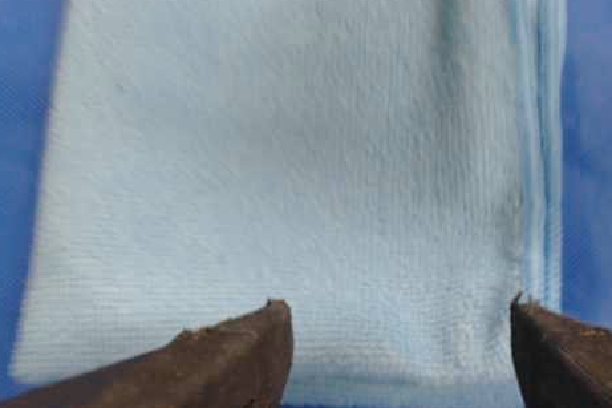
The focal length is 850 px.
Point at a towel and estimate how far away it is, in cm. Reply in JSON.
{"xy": [290, 180], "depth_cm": 22.4}
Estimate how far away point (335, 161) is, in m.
0.22
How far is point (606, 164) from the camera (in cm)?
22.8
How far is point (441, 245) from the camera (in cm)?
21.4
